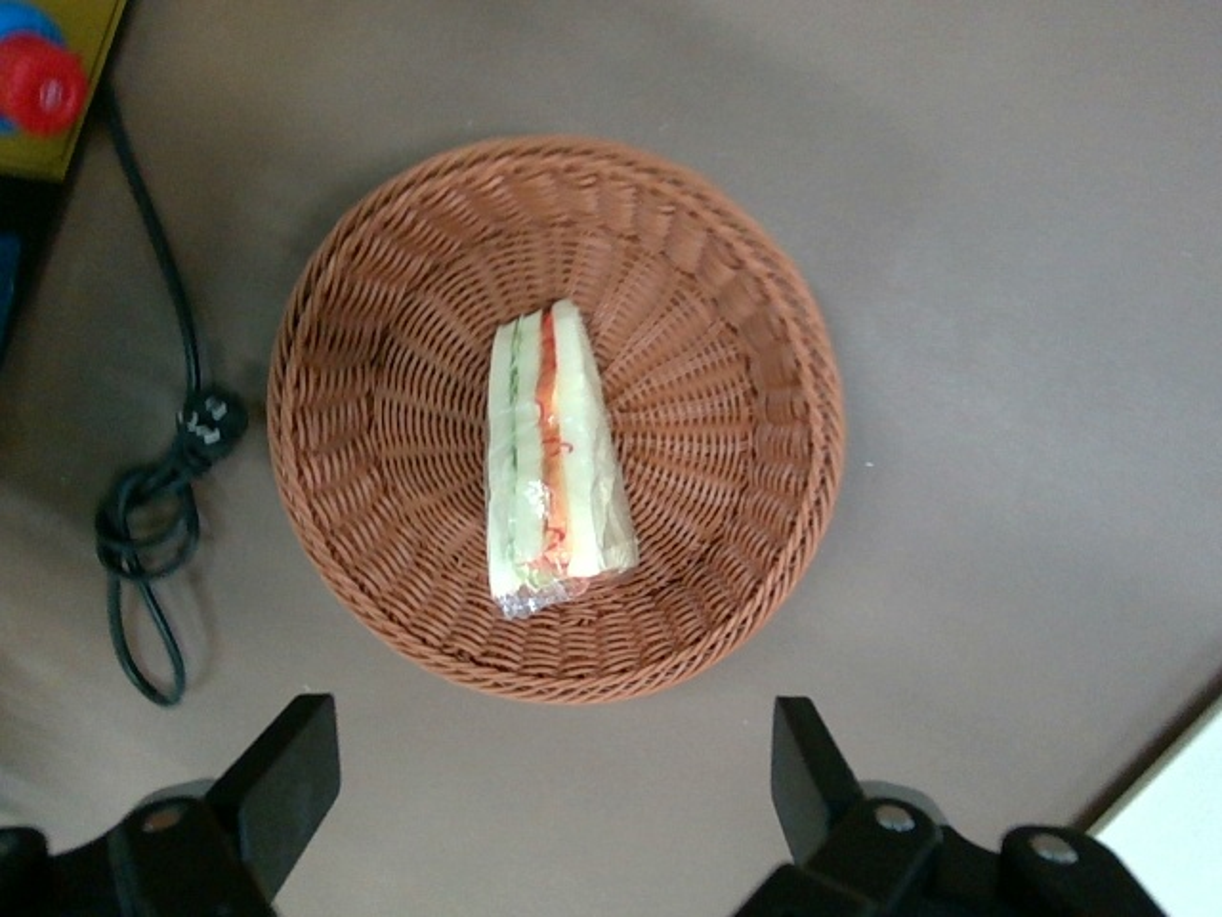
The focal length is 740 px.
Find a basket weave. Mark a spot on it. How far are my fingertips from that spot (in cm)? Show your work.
Where the fingertips would meet: pixel (561, 705), depth ~ 16.3 cm
Basket weave: pixel (493, 230), depth ~ 38.6 cm
Forward = object depth - fingertip depth = 38.6 - 16.3 = 22.3 cm
Right of the fingertips ~ -5.2 cm
Down from the fingertips ~ -17.7 cm
Total distance = sqrt(forward**2 + right**2 + down**2) = sqrt(22.3**2 + (-5.2)**2 + (-17.7)**2) = 28.9 cm
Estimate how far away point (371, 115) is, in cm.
38.8
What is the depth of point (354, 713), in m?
0.49
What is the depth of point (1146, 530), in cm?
41.3
